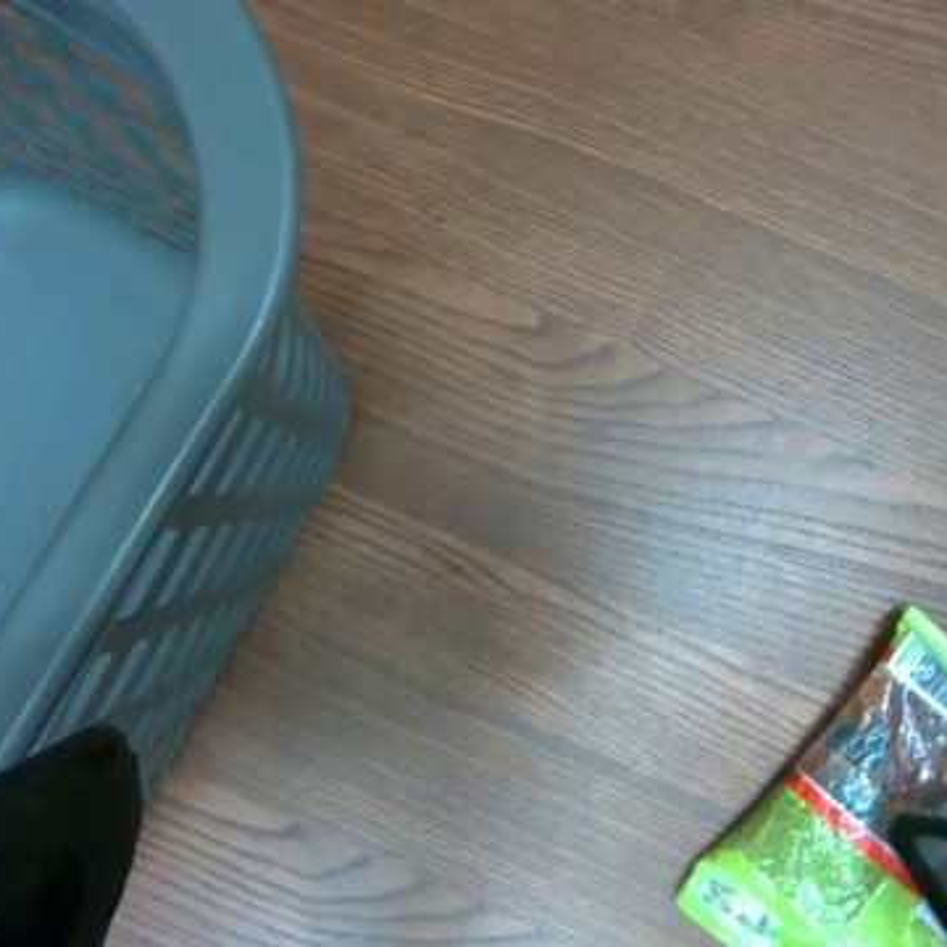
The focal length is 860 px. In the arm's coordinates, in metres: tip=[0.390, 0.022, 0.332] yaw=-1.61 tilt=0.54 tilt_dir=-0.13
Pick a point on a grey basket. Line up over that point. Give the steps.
Grey basket: pixel (38, 395)
Where the gripper would land: (544, 595)
Error right in the picture ≈ -0.259 m
Error up in the picture ≈ 0.099 m
Picture right, in the arm's axes = (cos(yaw), sin(yaw)) = (cos(-1.61), sin(-1.61)) = (-0.039, -0.999)
Picture up, in the arm's axes = (-sin(yaw), cos(yaw)) = (0.999, -0.039)
Move = error right × picture right + error up × picture up = -0.259 × (-0.039, -0.999) + 0.099 × (0.999, -0.039) = (0.109, 0.255) m
Goal = tip + move = (0.390, 0.022) + (0.109, 0.255) = (0.499, 0.277) m
Length of the move = √(0.109² + 0.255²) = 0.277 m
Lined up to begin with (within 0.02 m)? 0.277 ≥ 0.02, so no
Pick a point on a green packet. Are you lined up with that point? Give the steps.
Green packet: pixel (932, 745)
Where the gripper would land: (544, 595)
Error right in the picture ≈ 0.190 m
Error up in the picture ≈ -0.072 m
Picture right, in the arm's axes = (cos(yaw), sin(yaw)) = (cos(-1.61), sin(-1.61)) = (-0.039, -0.999)
Picture up, in the arm's axes = (-sin(yaw), cos(yaw)) = (0.999, -0.039)
Move = error right × picture right + error up × picture up = 0.190 × (-0.039, -0.999) + (-0.072) × (0.999, -0.039) = (-0.079, -0.187) m
Goal = tip + move = (0.390, 0.022) + (-0.079, -0.187) = (0.311, -0.165) m
Length of the move = √((-0.079)² + (-0.187)²) = 0.203 m
Lined up (within 0.02 m)? 0.203 ≥ 0.02, so no
